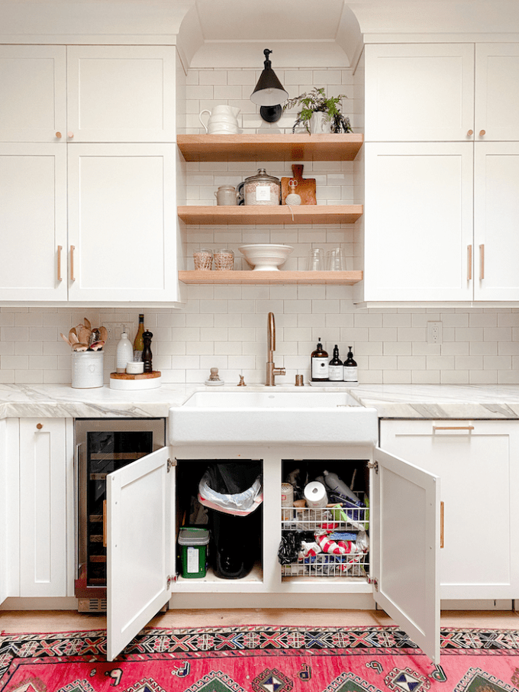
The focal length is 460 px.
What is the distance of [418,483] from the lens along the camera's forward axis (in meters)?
1.57

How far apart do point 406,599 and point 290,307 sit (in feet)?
4.79

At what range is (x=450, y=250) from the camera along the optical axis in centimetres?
214

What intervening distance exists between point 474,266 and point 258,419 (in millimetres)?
1256

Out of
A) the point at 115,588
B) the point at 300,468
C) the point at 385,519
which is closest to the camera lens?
the point at 115,588

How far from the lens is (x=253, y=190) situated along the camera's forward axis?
2268 mm

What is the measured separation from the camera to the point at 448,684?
1548 mm

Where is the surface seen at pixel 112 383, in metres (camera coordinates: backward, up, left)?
(-2.24, -0.18, 0.72)

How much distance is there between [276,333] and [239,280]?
1.35ft

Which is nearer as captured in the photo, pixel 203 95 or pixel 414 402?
pixel 414 402

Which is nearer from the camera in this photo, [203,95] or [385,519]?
[385,519]

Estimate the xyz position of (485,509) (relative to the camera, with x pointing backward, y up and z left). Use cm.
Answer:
(-186, -67, -92)

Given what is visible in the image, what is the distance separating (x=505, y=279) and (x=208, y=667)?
2.04 metres

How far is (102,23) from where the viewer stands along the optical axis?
211 cm

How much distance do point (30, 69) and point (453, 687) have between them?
9.94 feet

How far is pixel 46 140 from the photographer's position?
6.98 ft

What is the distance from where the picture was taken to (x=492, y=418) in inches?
73.4

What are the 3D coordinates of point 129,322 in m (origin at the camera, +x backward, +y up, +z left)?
(-2.50, 0.13, 0.71)

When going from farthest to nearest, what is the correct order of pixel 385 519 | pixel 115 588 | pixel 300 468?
pixel 300 468, pixel 385 519, pixel 115 588

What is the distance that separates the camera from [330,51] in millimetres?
2428

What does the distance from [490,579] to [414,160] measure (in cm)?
185

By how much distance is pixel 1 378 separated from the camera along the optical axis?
2.50 m
